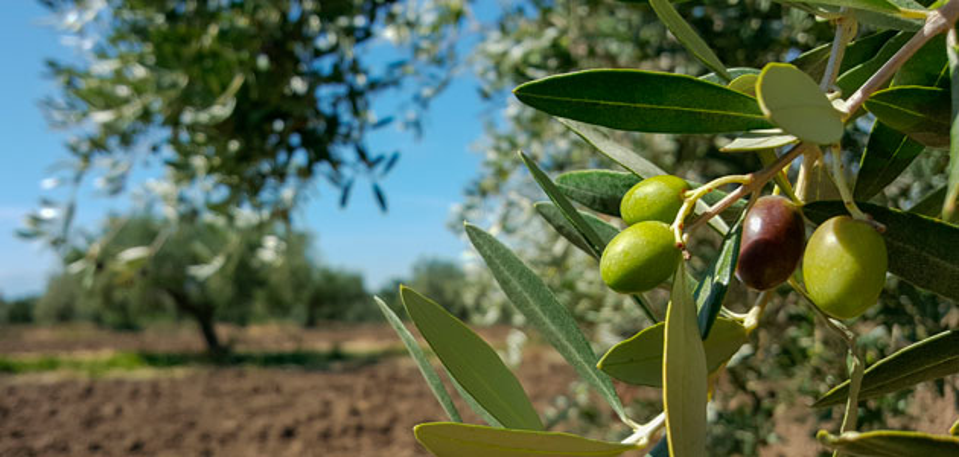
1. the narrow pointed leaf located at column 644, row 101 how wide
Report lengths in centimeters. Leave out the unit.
1.2
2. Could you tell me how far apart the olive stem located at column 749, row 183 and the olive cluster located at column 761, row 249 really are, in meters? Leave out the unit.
0.016
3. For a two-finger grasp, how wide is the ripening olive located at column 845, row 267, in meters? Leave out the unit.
0.017
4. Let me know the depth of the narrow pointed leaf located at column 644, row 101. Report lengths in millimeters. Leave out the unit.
216
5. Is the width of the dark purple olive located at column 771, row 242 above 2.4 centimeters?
nope
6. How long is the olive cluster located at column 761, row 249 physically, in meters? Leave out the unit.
0.058
